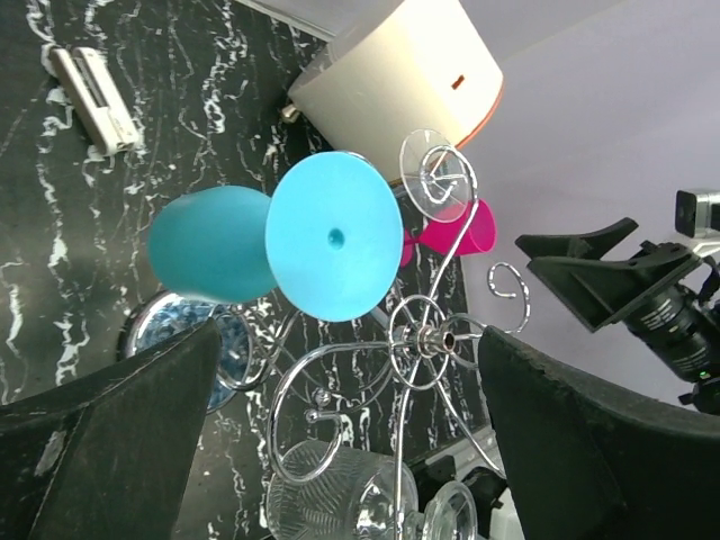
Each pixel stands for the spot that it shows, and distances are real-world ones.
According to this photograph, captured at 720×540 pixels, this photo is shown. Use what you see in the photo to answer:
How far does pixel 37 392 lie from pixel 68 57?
31.3 cm

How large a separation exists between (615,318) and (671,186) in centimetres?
45.9

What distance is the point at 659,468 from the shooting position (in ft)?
0.198

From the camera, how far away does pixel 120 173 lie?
1.516 ft

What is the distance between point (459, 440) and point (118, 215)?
687 millimetres

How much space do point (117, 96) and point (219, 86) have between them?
0.500ft

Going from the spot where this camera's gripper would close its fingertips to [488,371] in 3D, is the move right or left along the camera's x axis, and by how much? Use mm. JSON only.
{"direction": "right", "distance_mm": 44}

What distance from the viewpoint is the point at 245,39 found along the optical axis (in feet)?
1.984

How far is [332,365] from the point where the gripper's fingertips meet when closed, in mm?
495

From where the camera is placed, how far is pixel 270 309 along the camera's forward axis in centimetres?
57.0

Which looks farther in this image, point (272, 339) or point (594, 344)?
point (594, 344)

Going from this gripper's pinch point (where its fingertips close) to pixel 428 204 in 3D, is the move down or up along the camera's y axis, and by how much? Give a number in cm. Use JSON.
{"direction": "up", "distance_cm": 6.1}

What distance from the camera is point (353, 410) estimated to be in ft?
2.052

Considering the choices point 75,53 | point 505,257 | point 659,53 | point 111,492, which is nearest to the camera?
point 111,492

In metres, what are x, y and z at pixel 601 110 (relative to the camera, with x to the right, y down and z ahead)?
(0.441, -0.287, 0.770)

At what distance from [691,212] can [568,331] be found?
45.5cm

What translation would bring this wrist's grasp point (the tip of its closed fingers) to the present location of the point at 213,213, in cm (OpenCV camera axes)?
(-7.8, -5.3, 10.4)

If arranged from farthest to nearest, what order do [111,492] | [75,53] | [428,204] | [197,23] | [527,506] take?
[197,23]
[75,53]
[428,204]
[527,506]
[111,492]

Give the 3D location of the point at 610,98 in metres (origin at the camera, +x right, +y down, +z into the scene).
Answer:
(0.451, -0.305, 0.760)

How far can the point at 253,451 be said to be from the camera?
20.63 inches

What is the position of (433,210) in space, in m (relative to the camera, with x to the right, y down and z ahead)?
(0.050, -0.038, 0.271)

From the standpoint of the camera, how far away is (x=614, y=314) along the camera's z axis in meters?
0.370

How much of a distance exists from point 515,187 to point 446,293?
0.256 m

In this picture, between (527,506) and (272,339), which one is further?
(272,339)

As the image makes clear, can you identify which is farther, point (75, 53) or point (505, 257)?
point (505, 257)

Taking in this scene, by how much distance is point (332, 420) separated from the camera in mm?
618

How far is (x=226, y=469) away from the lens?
0.498 m
